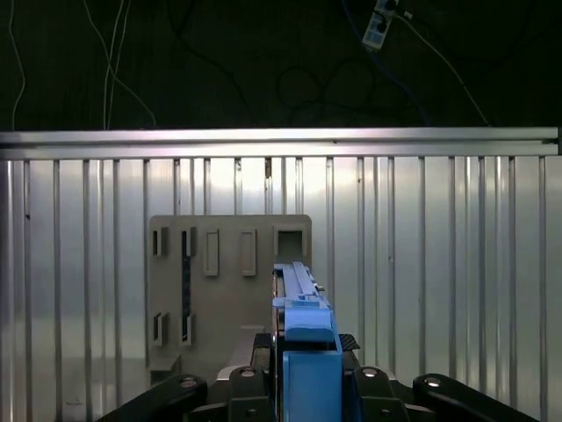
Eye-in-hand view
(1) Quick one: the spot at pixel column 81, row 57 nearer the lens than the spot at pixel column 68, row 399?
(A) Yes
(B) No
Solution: (B)
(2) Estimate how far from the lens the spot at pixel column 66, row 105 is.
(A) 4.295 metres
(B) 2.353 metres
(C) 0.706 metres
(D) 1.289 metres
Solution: (D)
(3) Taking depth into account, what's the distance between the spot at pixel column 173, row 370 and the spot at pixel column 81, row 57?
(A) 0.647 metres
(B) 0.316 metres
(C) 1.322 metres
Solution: (C)
